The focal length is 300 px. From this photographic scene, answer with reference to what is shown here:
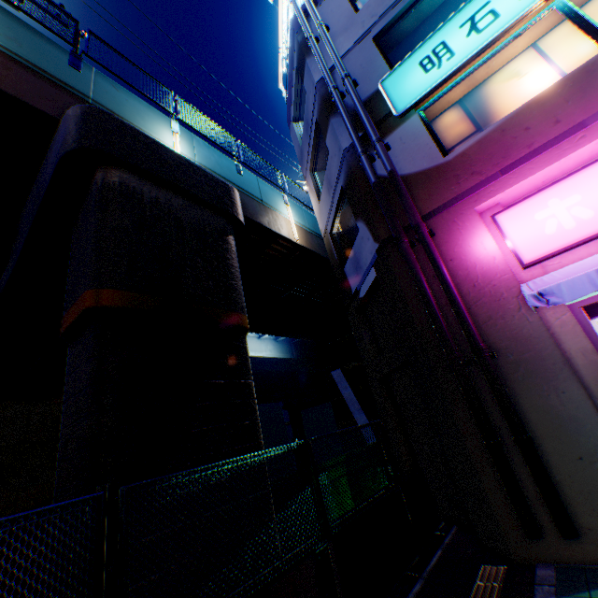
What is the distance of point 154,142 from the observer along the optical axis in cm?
696

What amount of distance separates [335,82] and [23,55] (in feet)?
24.0

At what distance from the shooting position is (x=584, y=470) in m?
4.08

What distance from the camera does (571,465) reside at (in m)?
4.17

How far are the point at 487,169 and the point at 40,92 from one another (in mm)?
9127

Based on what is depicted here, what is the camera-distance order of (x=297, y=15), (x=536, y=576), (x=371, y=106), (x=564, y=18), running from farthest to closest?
(x=297, y=15), (x=371, y=106), (x=564, y=18), (x=536, y=576)

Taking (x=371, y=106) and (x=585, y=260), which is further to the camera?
(x=371, y=106)

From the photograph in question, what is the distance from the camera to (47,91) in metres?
6.36

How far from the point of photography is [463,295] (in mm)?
5438

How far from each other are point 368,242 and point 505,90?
410cm

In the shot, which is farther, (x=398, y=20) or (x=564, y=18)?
(x=398, y=20)

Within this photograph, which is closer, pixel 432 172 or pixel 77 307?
pixel 77 307

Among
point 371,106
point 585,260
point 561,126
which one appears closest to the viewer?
point 585,260

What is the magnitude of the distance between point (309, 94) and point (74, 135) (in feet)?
24.0

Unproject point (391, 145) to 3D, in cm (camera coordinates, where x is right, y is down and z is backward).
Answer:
(218, -361, -702)

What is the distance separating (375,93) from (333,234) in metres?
4.17

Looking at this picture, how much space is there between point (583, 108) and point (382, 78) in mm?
4332

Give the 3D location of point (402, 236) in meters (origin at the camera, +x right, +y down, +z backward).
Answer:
(2.08, -1.25, -6.03)

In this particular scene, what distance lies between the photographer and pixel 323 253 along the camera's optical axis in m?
13.7

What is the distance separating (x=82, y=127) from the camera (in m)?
5.77

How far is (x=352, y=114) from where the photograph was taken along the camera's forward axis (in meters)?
7.99

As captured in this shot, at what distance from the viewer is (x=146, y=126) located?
820cm

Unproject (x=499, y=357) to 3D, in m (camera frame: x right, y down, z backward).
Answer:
(3.30, 0.96, -4.93)
